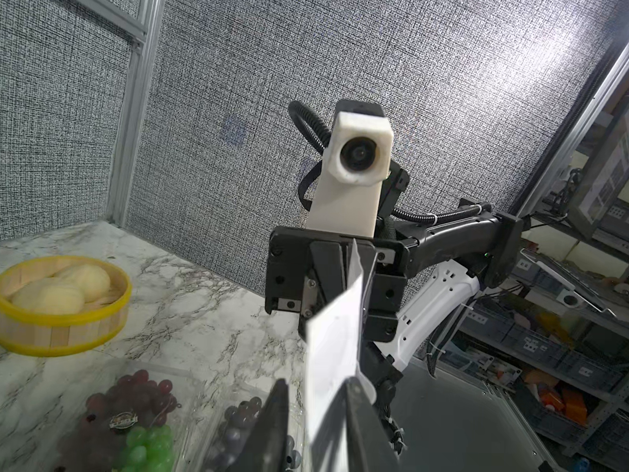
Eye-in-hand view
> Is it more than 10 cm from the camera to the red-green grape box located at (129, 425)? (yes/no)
yes
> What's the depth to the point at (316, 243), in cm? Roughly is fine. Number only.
17
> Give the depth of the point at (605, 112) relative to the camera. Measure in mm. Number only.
586
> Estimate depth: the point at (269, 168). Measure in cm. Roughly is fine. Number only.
70
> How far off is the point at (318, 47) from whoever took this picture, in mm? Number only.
618
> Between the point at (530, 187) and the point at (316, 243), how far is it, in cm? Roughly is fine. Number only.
69
